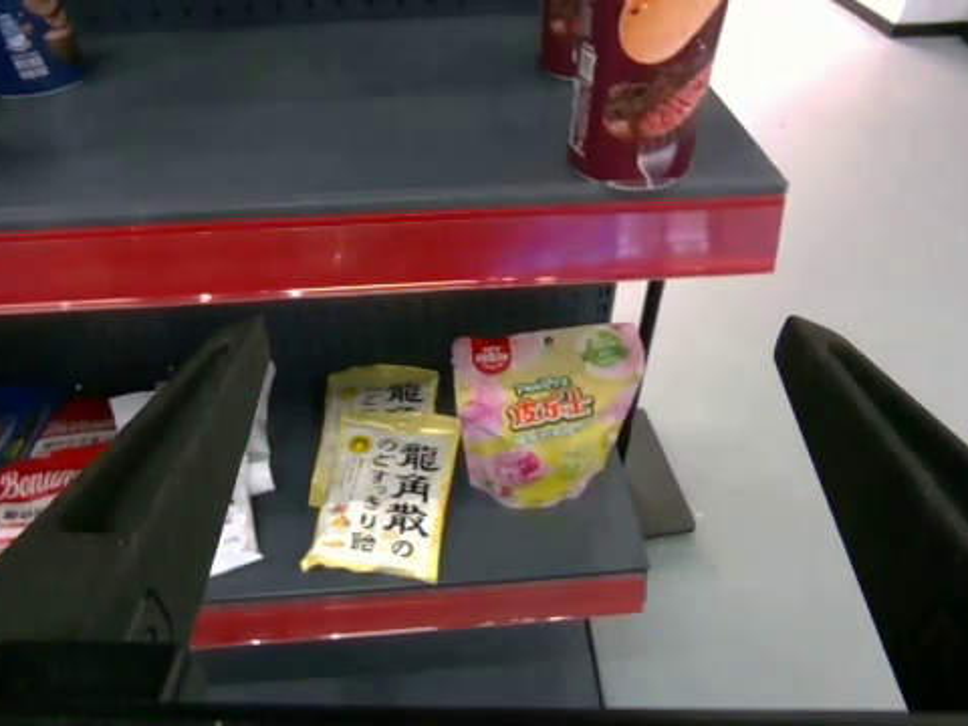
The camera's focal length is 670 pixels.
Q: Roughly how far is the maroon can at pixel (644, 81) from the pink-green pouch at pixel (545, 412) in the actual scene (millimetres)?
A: roughly 361 millimetres
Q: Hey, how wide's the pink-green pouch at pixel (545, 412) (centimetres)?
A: roughly 16.4 centimetres
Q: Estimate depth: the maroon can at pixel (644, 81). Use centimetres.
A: roughly 29.5 centimetres
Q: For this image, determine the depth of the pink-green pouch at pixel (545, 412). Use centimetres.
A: roughly 61.3 centimetres
